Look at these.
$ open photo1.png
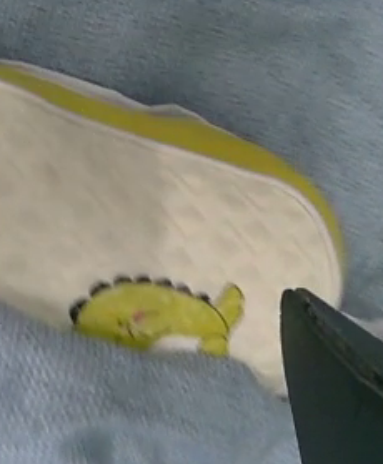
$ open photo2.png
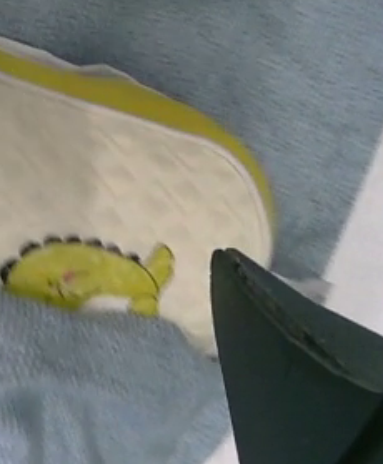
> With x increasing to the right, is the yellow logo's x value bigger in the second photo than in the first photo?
No
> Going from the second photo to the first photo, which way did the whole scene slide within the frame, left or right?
Right
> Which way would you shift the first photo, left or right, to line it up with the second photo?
Left
